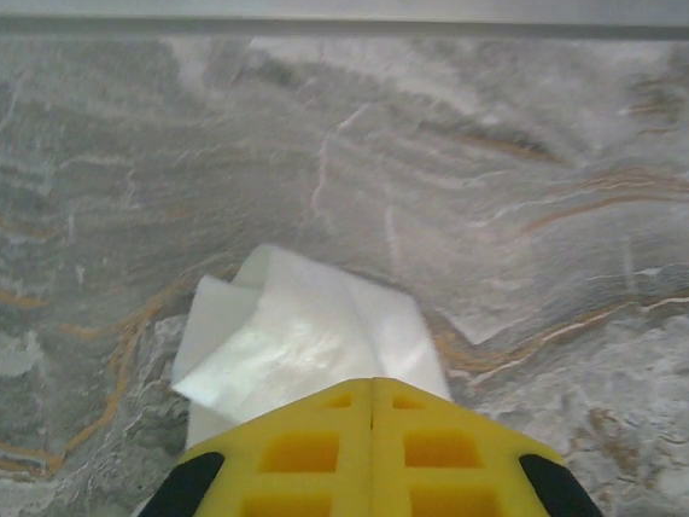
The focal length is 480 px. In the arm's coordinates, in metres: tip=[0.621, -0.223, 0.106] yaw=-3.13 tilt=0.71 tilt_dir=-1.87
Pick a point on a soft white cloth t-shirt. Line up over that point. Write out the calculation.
Soft white cloth t-shirt: pixel (296, 342)
Spot straight below the gripper: (316, 375)
Offset right in the picture ≈ -0.012 m
Offset up in the picture ≈ 0.012 m
Picture right, in the arm's axes = (cos(yaw), sin(yaw)) = (cos(-3.13), sin(-3.13)) = (-1.000, -0.012)
Picture up, in the arm's axes = (-sin(yaw), cos(yaw)) = (0.012, -1.000)
Move = offset right × picture right + offset up × picture up = -0.012 × (-1.000, -0.012) + 0.012 × (0.012, -1.000) = (0.012, -0.012) m
Target = tip + move = (0.621, -0.223) + (0.012, -0.012) = (0.633, -0.235) m
Length of the move = √(0.012² + (-0.012)²) = 0.017 m
Lined up to begin with (within 0.02 m)? 0.017 < 0.02, so yes
